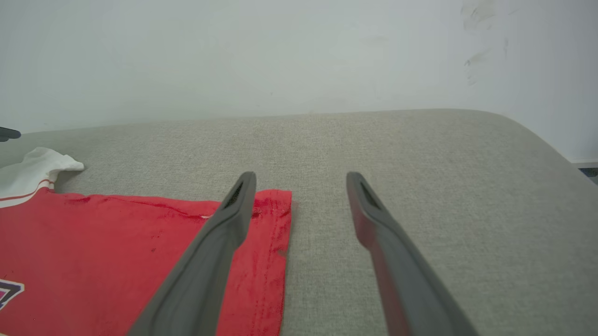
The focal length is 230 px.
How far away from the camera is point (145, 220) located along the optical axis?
21.5 centimetres

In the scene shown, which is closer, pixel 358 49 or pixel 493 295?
pixel 493 295

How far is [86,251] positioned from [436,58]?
62.2 centimetres

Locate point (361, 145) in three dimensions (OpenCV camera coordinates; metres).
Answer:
(0.080, -0.026, 0.286)

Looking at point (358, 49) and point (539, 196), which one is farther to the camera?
point (358, 49)

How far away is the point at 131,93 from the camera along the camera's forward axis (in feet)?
1.80

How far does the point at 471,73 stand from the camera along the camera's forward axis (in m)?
0.48

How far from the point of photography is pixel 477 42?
43.8 cm

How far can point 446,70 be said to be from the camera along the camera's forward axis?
478 millimetres

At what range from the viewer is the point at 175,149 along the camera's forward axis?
0.31 metres

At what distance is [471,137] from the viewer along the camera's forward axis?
0.951ft

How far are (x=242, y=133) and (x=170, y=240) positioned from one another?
18.0 cm

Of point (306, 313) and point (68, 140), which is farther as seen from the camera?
point (68, 140)

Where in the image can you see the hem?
(275, 224)

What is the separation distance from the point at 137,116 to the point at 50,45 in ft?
0.76

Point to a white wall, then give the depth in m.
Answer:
(280, 56), 0.477 m

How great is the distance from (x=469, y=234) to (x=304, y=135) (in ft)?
0.69

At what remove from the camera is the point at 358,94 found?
52.4 centimetres

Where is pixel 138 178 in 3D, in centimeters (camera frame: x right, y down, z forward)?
(-19.1, 1.5, 26.8)
